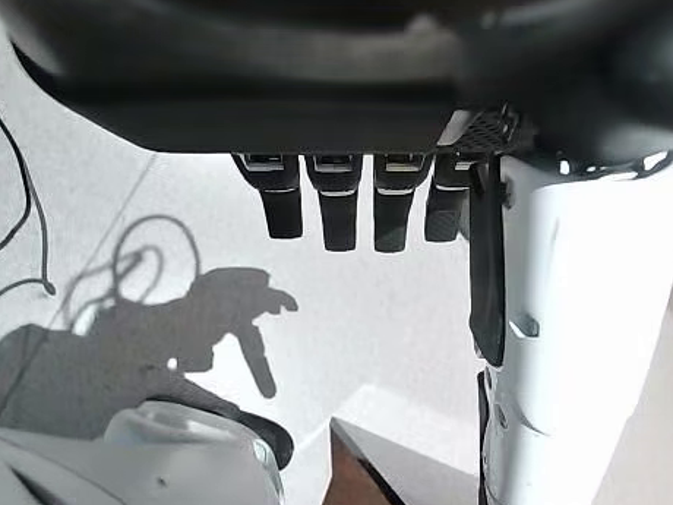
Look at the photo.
more distant of the point at x=444, y=248 / the point at x=41, y=412 ... the point at x=444, y=248
depth reading for the point at x=13, y=119 ... 59 cm
the point at x=319, y=409 camera depth ... 60 cm
the point at x=242, y=198 depth estimate ... 64 cm
